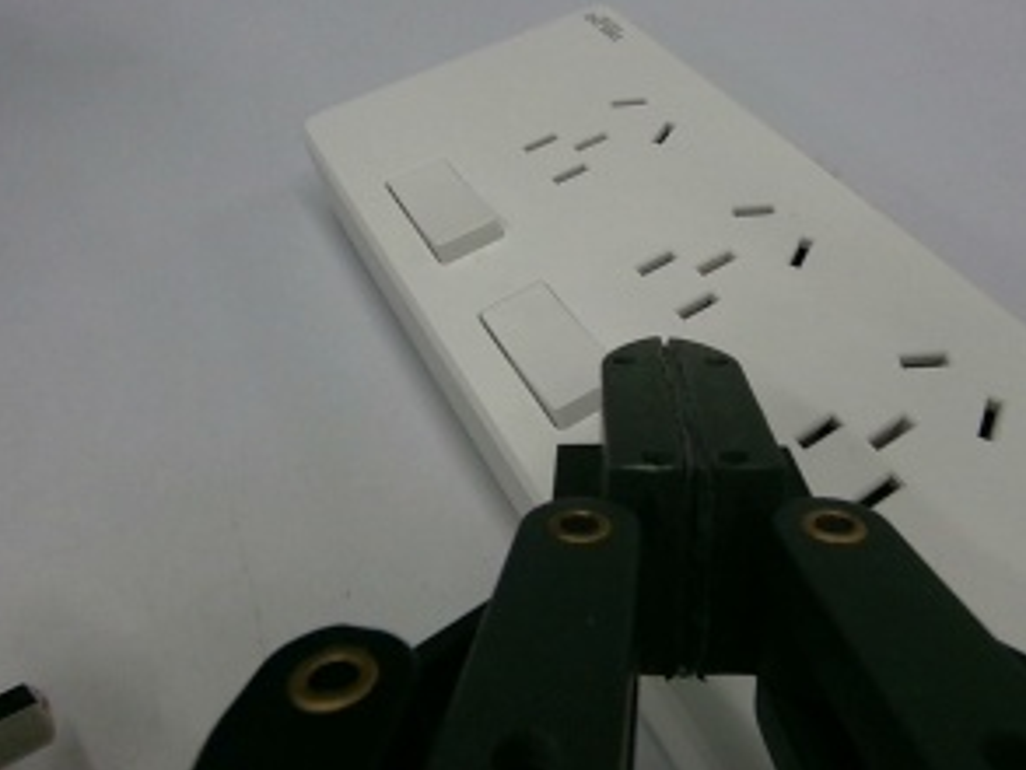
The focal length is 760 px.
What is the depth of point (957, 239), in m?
0.171
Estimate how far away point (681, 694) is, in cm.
9.0
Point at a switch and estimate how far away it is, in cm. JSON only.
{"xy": [544, 351], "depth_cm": 12.9}
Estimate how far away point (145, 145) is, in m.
0.215
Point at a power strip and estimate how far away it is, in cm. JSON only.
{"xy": [835, 302], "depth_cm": 13.1}
